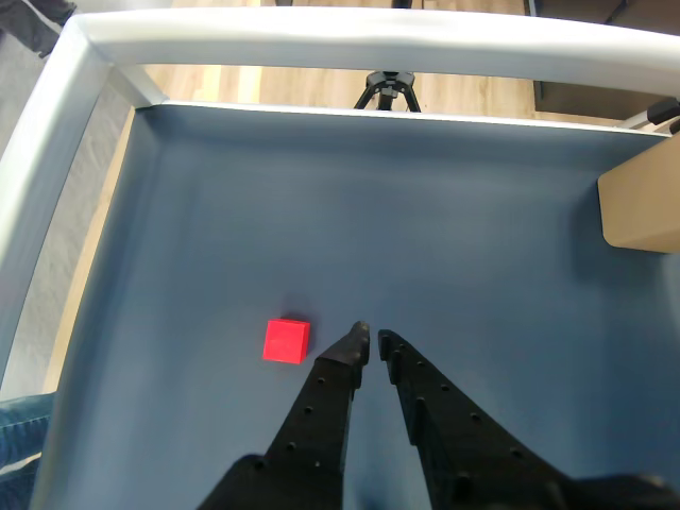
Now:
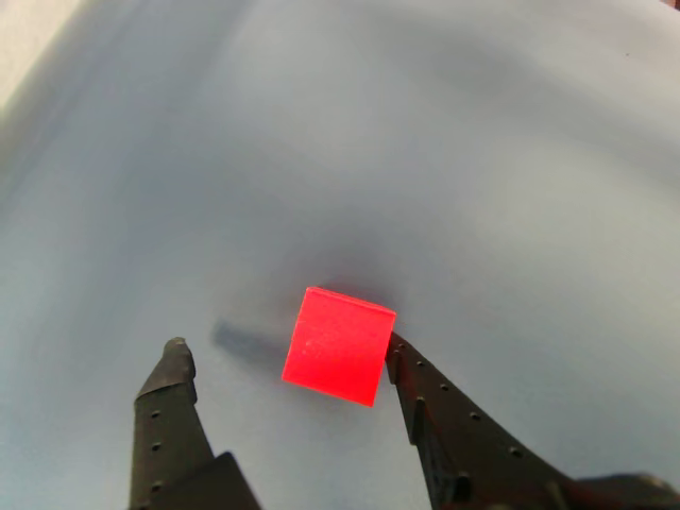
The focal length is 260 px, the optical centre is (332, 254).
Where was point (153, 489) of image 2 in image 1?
on the gripper
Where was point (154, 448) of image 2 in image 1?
on the gripper
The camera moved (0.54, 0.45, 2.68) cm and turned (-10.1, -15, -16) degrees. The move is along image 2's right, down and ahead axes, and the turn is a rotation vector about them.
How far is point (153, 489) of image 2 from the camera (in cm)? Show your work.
Match in image 1: it moves with the camera, so can't triangulate
Depth by eye ≈ 5.8 cm
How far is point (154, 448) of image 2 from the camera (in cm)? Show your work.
Match in image 1: it moves with the camera, so can't triangulate
Depth by eye ≈ 6.8 cm
